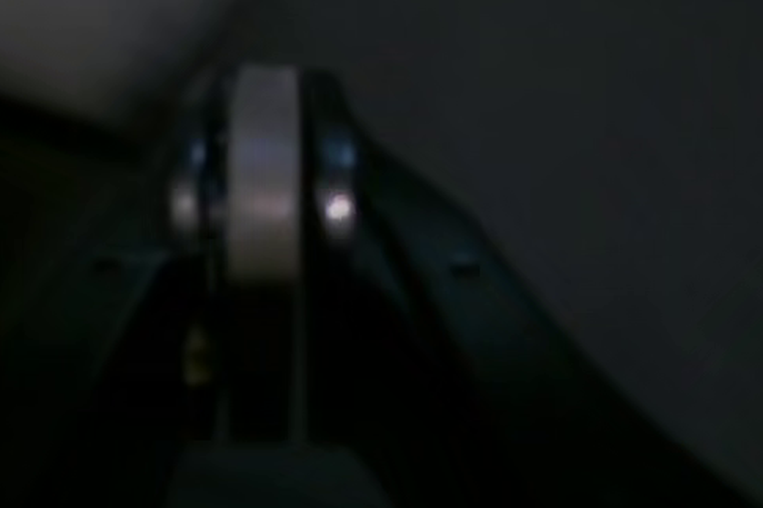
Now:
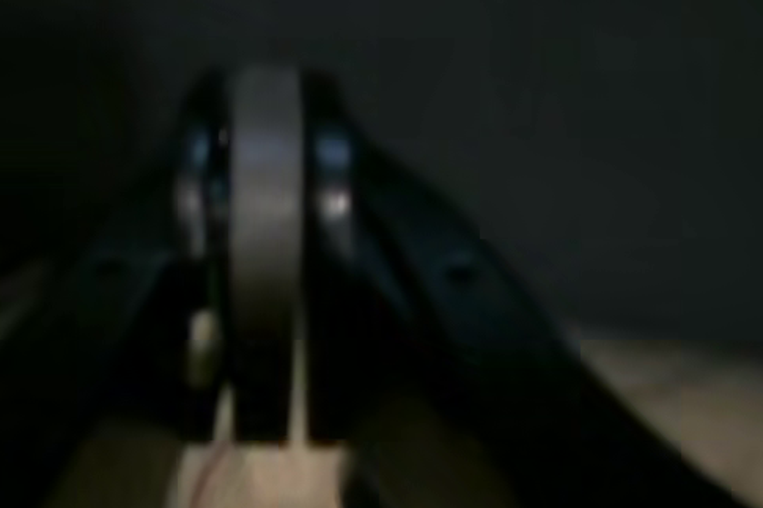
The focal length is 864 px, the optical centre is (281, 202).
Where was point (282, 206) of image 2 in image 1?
moved
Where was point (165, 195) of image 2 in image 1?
on the gripper
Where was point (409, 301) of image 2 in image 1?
on the gripper
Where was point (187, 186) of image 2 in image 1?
on the gripper
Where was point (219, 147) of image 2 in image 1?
on the gripper
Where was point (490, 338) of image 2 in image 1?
on the gripper
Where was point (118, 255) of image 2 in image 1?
on the gripper
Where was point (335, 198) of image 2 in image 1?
on the gripper
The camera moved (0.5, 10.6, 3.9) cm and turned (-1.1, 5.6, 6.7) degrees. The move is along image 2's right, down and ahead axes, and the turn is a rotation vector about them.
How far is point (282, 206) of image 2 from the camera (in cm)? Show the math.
Match in image 1: it moved, so can't triangulate
Depth: about 9.2 cm
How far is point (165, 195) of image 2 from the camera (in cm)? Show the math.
Match in image 1: it moves with the camera, so can't triangulate
Depth: about 9.0 cm
